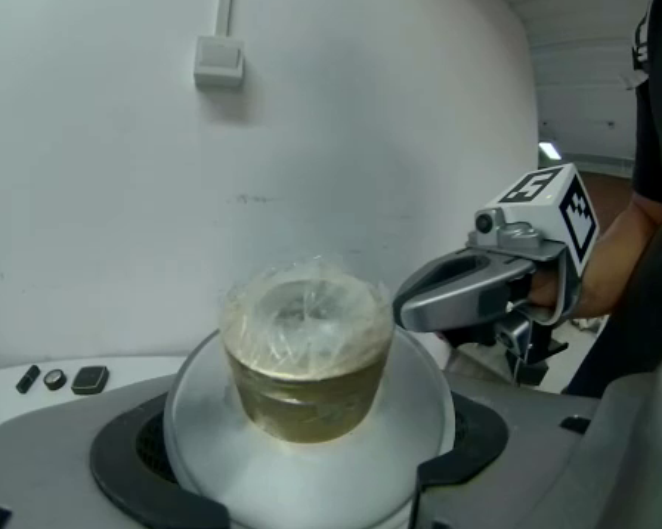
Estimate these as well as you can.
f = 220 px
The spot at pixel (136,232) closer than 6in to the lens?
No.
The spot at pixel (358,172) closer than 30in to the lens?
Yes.
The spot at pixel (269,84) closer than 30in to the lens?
Yes.
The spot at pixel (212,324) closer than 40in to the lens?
Yes.
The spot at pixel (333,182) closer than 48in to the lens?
Yes.
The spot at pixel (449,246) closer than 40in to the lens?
Yes.
